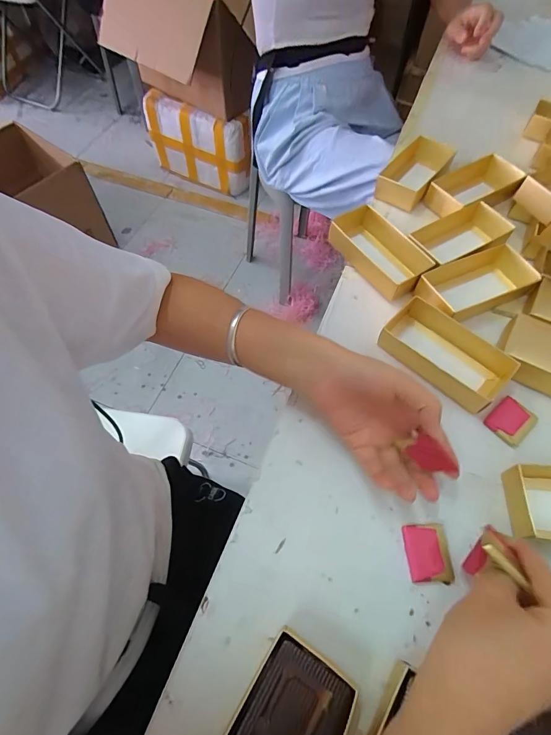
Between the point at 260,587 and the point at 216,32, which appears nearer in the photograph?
the point at 260,587

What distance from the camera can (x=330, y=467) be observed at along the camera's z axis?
32.4cm

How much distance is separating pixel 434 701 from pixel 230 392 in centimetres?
98.2

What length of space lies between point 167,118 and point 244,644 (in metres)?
1.73

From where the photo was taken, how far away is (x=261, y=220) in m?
1.56

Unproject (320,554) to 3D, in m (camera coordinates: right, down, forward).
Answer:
(0.035, 0.148, 0.293)

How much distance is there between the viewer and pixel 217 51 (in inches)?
47.29

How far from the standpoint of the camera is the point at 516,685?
0.18 meters

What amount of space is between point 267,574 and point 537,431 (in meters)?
0.27

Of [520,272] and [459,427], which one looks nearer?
[459,427]

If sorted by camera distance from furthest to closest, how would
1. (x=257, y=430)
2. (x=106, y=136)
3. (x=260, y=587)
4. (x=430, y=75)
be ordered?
(x=106, y=136)
(x=257, y=430)
(x=430, y=75)
(x=260, y=587)

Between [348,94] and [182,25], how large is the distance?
0.73m

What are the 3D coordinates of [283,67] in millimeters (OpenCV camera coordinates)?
(18, -647, 800)

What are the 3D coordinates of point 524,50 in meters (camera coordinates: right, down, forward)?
(0.488, -0.620, 0.725)

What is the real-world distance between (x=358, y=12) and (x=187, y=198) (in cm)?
99.5

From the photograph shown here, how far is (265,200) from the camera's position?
1588 millimetres

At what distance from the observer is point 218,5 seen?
109.8 centimetres

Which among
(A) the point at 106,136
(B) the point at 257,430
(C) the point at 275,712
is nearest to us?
(C) the point at 275,712

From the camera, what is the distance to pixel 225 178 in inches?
59.92

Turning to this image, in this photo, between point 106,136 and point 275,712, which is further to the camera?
point 106,136

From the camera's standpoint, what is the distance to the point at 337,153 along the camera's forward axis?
0.77m

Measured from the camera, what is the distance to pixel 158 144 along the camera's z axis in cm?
158.0

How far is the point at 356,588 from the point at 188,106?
166.9 centimetres
